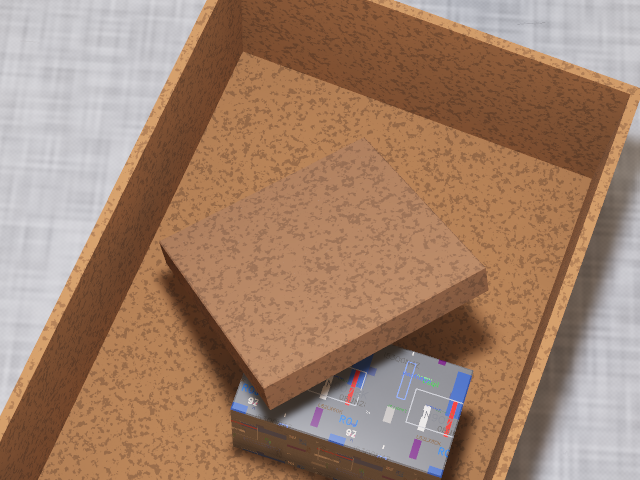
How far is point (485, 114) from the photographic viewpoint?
99.5 centimetres

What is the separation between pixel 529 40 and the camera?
1059 mm

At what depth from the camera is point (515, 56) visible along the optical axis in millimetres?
920

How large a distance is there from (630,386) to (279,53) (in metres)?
0.314

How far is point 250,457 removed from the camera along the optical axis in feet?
3.073

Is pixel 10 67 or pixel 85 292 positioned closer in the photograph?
pixel 85 292

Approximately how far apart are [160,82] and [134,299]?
0.157 metres

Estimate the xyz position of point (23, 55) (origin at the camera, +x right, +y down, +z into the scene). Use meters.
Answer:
(-0.199, -0.124, 1.042)

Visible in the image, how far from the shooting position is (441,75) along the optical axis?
0.973 meters

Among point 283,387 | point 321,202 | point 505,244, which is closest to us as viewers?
point 283,387

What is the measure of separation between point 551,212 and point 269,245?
21.3 centimetres

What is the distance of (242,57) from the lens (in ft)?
3.422

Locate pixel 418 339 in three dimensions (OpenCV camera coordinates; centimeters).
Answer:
(6.2, 6.2, 96.9)

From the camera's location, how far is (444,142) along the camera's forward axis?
1.023 metres

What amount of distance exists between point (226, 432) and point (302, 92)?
239mm

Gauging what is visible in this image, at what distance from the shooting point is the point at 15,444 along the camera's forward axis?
84.8cm

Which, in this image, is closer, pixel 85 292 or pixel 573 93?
pixel 85 292

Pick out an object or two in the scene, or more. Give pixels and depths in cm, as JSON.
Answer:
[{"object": "box", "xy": [361, 419], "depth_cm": 86.5}]
